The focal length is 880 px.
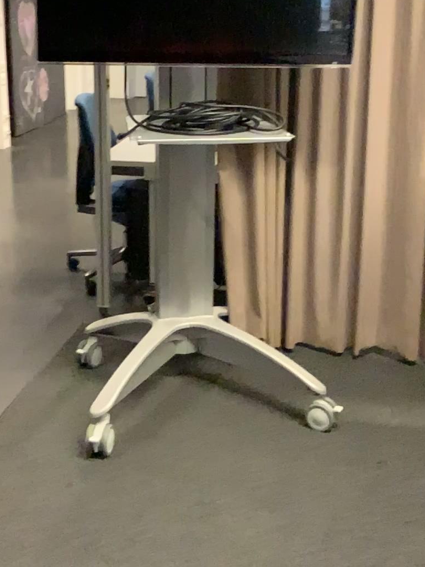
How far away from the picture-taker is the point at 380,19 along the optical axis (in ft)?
10.5

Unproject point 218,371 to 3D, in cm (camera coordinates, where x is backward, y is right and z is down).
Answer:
(-344, 2, 33)

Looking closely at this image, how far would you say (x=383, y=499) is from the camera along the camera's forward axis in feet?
8.87

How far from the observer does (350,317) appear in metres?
3.62

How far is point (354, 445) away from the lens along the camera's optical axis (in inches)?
118

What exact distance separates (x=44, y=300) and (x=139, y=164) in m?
1.30

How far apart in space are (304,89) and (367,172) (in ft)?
1.33

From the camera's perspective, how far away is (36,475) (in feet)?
9.16

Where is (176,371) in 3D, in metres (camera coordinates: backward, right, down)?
(-3.51, -0.14, 0.34)

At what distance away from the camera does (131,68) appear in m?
3.11

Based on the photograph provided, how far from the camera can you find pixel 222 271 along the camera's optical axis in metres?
3.55

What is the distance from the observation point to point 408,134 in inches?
131

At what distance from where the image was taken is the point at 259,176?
135 inches

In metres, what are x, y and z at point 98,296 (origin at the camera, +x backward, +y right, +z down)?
(-3.58, -0.46, 0.05)
